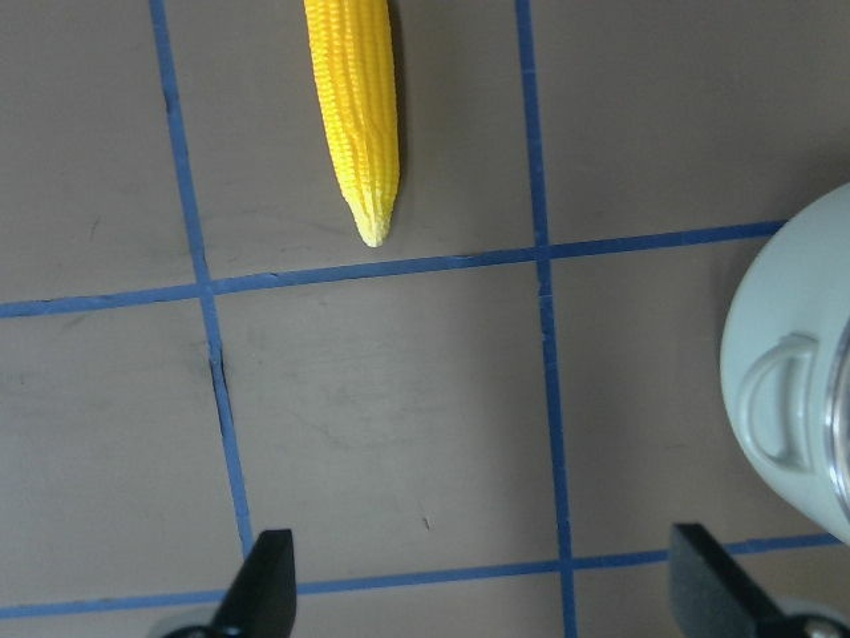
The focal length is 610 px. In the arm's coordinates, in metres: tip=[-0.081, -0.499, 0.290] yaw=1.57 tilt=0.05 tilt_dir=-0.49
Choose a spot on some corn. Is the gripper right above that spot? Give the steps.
Corn: pixel (349, 29)
Spot straight below the gripper: (454, 342)
Error right in the image ≈ -0.063 m
Error up in the image ≈ 0.199 m
Image right, in the arm's axes = (cos(yaw), sin(yaw)) = (cos(1.57), sin(1.57)) = (0.001, 1.000)
Image up, in the arm's axes = (-sin(yaw), cos(yaw)) = (-1.000, 0.001)
Move = error right × image right + error up × image up = -0.063 × (0.001, 1.000) + 0.199 × (-1.000, 0.001) = (-0.199, -0.063) m
Target = tip + move = (-0.081, -0.499) + (-0.199, -0.063) = (-0.280, -0.562) m
Distance to move = √((-0.199)² + (-0.063)²) = 0.209 m
Lined up (within 0.02 m)? 0.209 ≥ 0.02, so no
